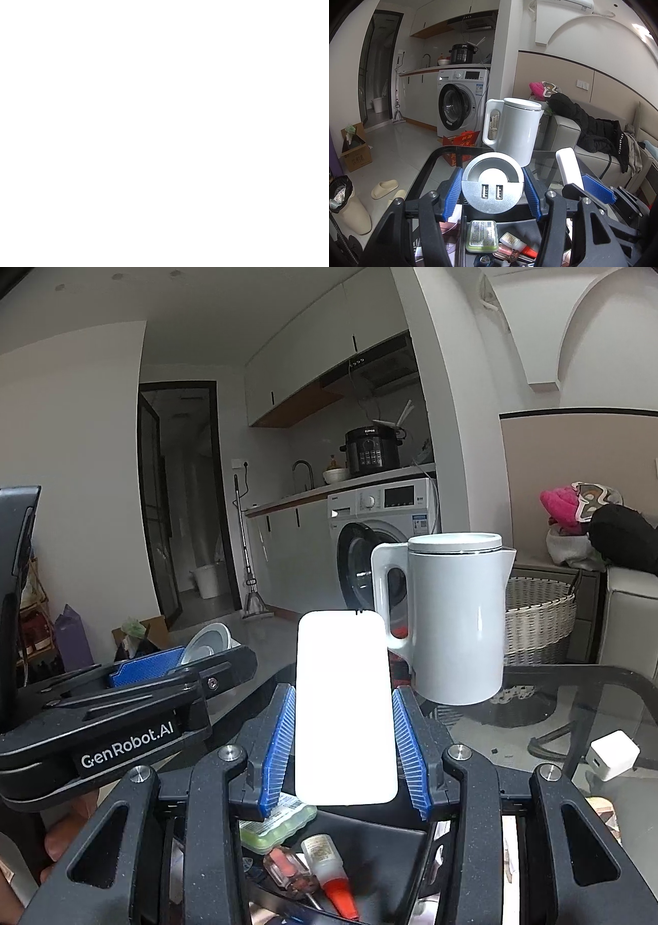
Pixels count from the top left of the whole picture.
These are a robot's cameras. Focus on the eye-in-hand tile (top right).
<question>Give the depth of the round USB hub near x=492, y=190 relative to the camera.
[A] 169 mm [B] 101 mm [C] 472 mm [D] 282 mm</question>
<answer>B</answer>
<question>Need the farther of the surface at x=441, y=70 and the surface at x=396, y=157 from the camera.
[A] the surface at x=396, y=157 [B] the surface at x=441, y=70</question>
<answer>B</answer>
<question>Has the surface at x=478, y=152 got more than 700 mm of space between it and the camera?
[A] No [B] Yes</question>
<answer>A</answer>
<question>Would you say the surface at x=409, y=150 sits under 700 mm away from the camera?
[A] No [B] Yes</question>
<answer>A</answer>
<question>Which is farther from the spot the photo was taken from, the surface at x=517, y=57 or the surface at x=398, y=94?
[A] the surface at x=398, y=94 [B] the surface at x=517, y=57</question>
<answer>A</answer>
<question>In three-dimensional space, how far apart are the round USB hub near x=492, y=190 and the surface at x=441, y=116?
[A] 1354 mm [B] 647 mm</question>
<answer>A</answer>
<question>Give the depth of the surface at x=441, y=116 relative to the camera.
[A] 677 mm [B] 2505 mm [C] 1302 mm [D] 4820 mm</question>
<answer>C</answer>
